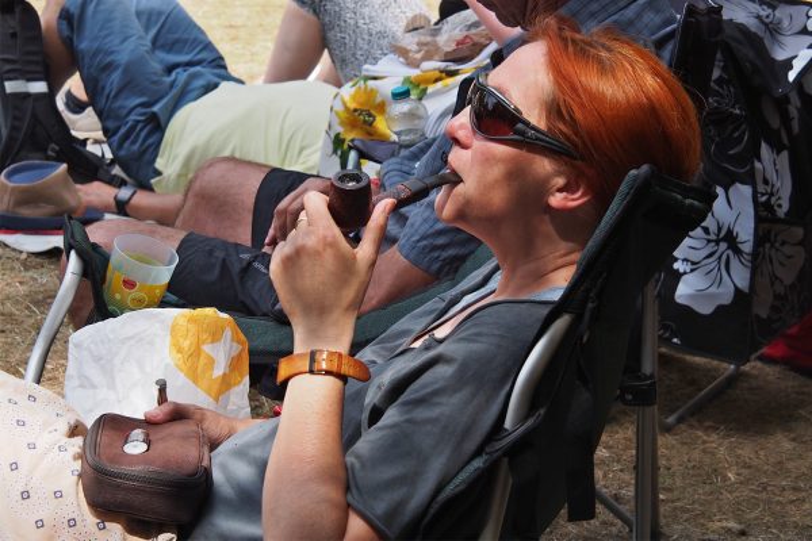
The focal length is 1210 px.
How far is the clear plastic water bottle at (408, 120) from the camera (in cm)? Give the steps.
Edge pixels: (404, 85), (404, 148)
Real size ≈ 19.9 cm
Apparent size = 148 - 85 = 63 px
Depth = focal length · real size / apparent size = 1210 · 19.9 / 63 = 382.2 cm
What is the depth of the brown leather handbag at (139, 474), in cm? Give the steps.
Edge pixels: (80, 471), (210, 471)
Real size ≈ 21.9 cm
Apparent size = 210 - 80 = 130 px
Depth = focal length · real size / apparent size = 1210 · 21.9 / 130 = 203.8 cm
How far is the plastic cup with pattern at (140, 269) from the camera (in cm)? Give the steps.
Edge pixels: (137, 233), (137, 310)
Real size ≈ 19.6 cm
Apparent size = 310 - 233 = 77 px
Depth = focal length · real size / apparent size = 1210 · 19.6 / 77 = 308.0 cm
